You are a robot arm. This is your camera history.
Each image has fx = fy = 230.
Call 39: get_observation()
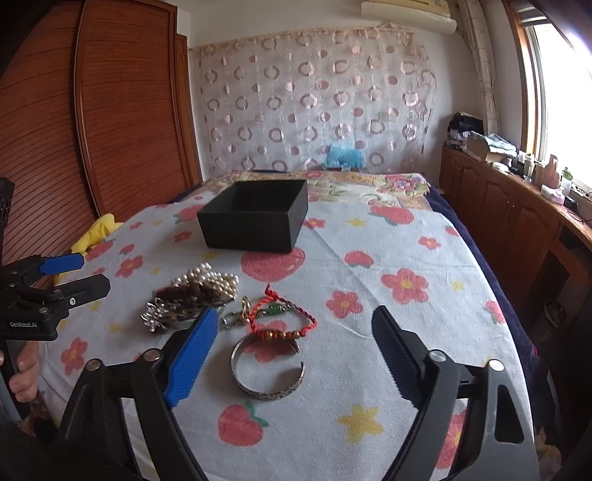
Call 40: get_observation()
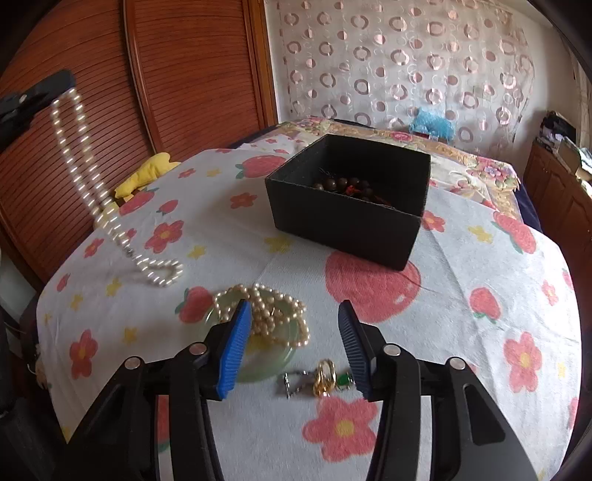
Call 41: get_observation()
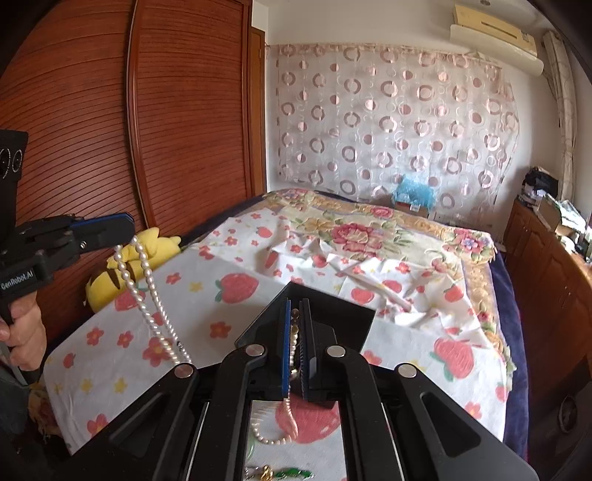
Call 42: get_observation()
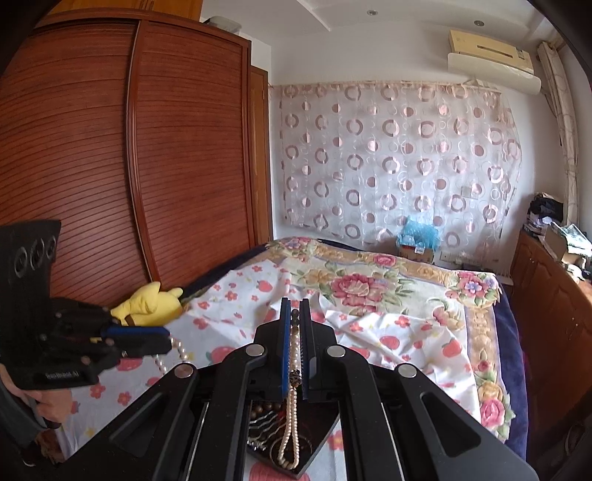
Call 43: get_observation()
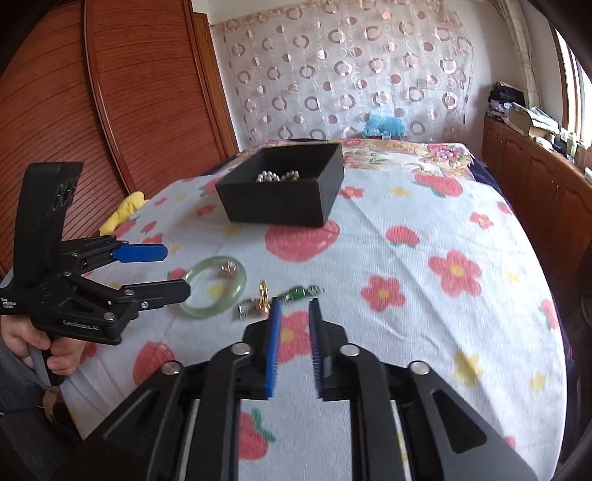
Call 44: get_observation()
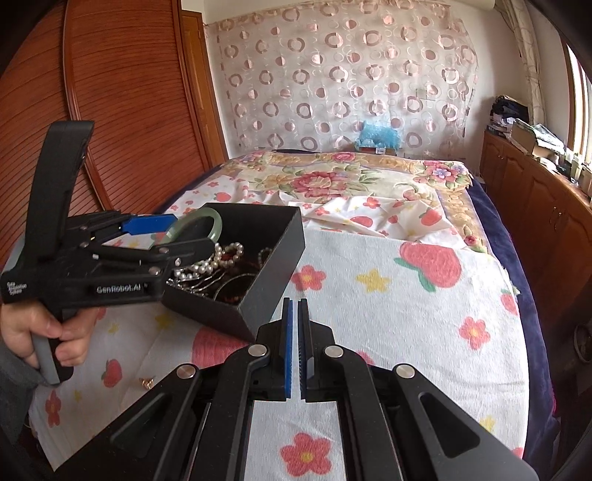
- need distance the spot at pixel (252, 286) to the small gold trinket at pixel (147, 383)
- 5.7 in.
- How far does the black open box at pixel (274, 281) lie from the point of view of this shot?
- 7.5 in.
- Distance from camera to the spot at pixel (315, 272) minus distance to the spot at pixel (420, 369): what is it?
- 3.8 in.
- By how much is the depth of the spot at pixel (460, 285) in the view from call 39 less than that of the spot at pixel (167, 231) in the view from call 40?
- 1.3 in.
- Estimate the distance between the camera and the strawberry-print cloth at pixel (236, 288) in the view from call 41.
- 15.5 in.
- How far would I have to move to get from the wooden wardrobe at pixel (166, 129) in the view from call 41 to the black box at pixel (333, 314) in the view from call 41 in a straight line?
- 38.0 in.
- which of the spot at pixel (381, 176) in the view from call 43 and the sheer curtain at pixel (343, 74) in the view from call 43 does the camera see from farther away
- The sheer curtain at pixel (343, 74) in the view from call 43.
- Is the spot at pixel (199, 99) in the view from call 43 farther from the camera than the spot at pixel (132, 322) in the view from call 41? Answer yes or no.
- Yes.
